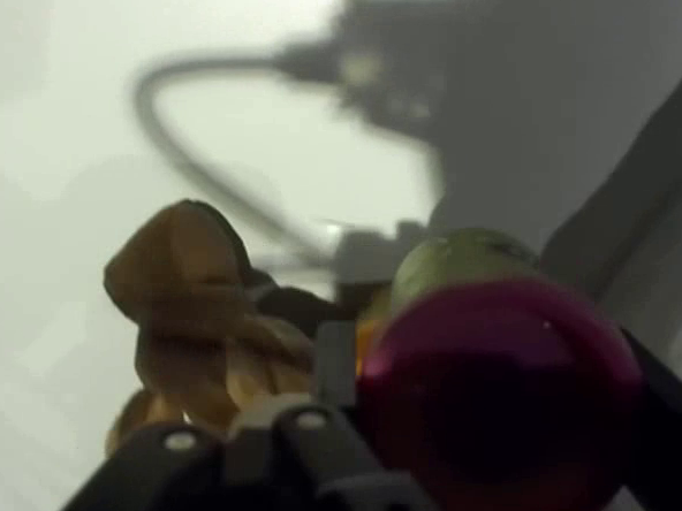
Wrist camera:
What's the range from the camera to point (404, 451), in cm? Looks like 14.2 centimetres.
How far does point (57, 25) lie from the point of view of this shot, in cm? Close to 30.0 centimetres.
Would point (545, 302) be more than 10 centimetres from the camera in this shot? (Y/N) Y
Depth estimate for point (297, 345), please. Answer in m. Estimated at 0.280 metres.
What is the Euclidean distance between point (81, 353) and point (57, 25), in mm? That's roughly 135 millimetres.
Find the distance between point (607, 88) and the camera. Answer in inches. Maybe 11.6 inches.
